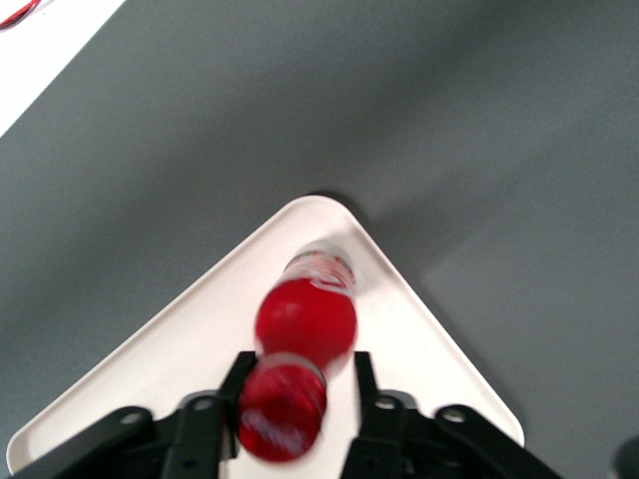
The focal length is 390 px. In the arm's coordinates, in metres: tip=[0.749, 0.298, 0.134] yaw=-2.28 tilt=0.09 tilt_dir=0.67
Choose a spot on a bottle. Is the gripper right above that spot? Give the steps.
Bottle: at (305, 324)
Where the gripper would land: (299, 372)
Error right in the image ≈ 0.001 m
Error up in the image ≈ 0.018 m
Image right, in the arm's axes = (cos(yaw), sin(yaw)) = (cos(-2.28), sin(-2.28)) = (-0.651, -0.759)
Image up, in the arm's axes = (-sin(yaw), cos(yaw)) = (0.759, -0.651)
Move = error right · image right + error up · image up = 0.001 · (-0.651, -0.759) + 0.018 · (0.759, -0.651) = (0.013, -0.012) m
Goal = tip + move = (0.749, 0.298) + (0.013, -0.012) = (0.762, 0.286) m
Distance to move = √(0.013² + (-0.012)²) = 0.018 m
Lined up (within 0.02 m)? 0.018 < 0.02, so yes
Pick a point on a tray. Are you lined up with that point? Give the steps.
Tray: at (171, 370)
Where the gripper would land: (299, 372)
Error right in the image ≈ -0.136 m
Error up in the image ≈ -0.072 m
Image right, in the arm's axes = (cos(yaw), sin(yaw)) = (cos(-2.28), sin(-2.28)) = (-0.651, -0.759)
Image up, in the arm's axes = (-sin(yaw), cos(yaw)) = (0.759, -0.651)
Move = error right · image right + error up · image up = -0.136 · (-0.651, -0.759) + (-0.072) · (0.759, -0.651) = (0.034, 0.150) m
Goal = tip + move = (0.749, 0.298) + (0.034, 0.150) = (0.783, 0.448) m
Distance to move = √(0.034² + 0.150²) = 0.154 m
Lined up (within 0.02 m)? 0.154 ≥ 0.02, so no
